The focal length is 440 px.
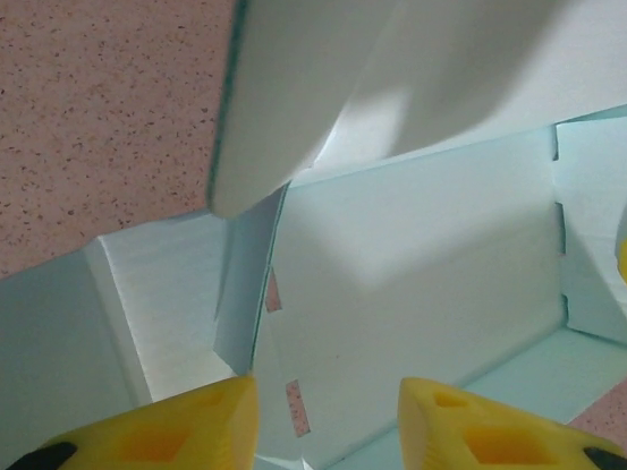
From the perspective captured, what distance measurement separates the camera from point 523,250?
194mm

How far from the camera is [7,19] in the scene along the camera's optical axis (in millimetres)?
281

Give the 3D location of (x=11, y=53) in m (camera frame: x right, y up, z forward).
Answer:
(-0.187, 0.113, 0.276)

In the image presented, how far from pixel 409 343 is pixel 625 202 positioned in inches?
4.05

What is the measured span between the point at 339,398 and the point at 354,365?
0.043 feet

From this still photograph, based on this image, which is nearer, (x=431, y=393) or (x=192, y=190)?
(x=431, y=393)

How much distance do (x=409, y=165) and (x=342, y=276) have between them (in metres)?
0.05

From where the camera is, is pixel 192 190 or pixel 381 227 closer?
pixel 381 227

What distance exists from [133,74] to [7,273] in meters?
0.15

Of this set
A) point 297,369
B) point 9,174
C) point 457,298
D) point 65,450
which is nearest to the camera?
point 65,450

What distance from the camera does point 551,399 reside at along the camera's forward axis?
0.17 m

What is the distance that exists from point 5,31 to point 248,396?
0.31 m

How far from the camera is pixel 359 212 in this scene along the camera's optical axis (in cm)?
15.8

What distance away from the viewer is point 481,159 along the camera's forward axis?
7.02 inches

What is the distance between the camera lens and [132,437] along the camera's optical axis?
0.07 m

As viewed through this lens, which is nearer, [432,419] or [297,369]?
[432,419]

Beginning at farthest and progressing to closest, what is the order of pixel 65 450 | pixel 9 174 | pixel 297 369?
pixel 9 174 > pixel 297 369 > pixel 65 450

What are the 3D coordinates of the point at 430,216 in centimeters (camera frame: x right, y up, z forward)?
(4.6, 0.7, 17.2)

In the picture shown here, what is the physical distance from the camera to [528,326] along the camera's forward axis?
0.20 metres

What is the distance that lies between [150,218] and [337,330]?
16.4 centimetres

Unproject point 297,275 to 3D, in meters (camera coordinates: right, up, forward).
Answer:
(-0.005, -0.014, 0.150)

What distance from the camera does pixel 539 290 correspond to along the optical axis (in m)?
0.20

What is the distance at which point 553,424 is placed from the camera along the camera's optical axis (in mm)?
68
